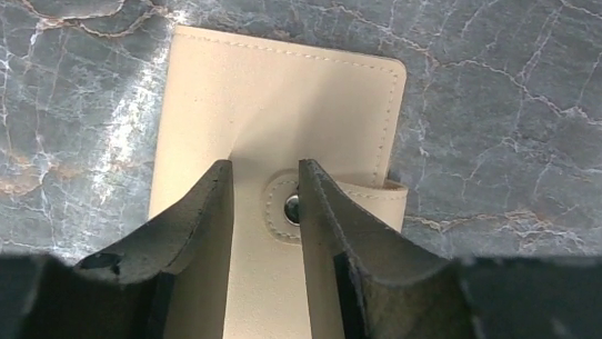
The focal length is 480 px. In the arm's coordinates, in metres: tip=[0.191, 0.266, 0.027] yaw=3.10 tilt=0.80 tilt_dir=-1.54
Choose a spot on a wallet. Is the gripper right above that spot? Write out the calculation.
Wallet: pixel (271, 102)
Spot straight below the gripper: (270, 161)
Offset right in the picture ≈ 0.000 m
Offset up in the picture ≈ 0.020 m
Picture right, in the arm's axes = (cos(yaw), sin(yaw)) = (cos(3.10), sin(3.10)) = (-0.999, 0.042)
Picture up, in the arm's axes = (-sin(yaw), cos(yaw)) = (-0.042, -0.999)
Move = offset right * picture right + offset up * picture up = 0.000 * (-0.999, 0.042) + 0.020 * (-0.042, -0.999) = (-0.001, -0.020) m
Goal = tip + move = (0.191, 0.266) + (-0.001, -0.020) = (0.190, 0.246) m
Length of the move = sqrt((-0.001)^2 + (-0.020)^2) = 0.02002 m
Lined up (within 0.02 m)? 0.02002 >= 0.02, so no
